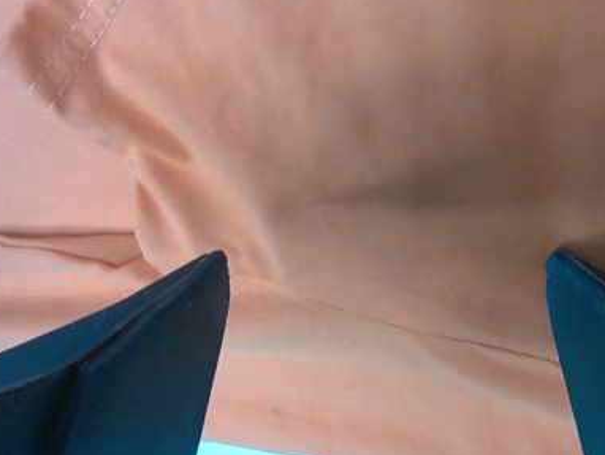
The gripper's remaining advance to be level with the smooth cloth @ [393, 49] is 2.7cm.
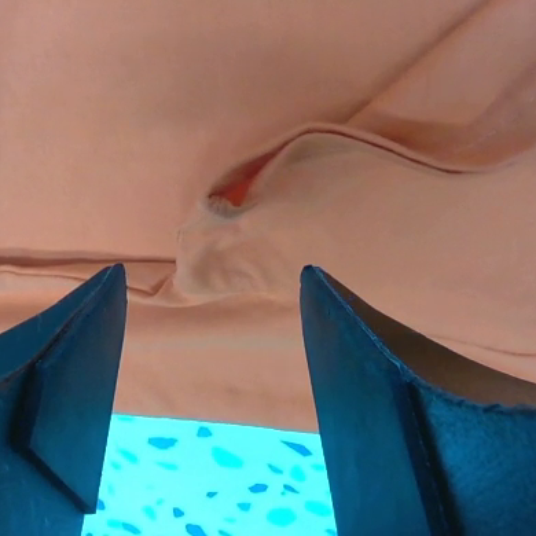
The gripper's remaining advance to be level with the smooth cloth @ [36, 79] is 9.0cm.
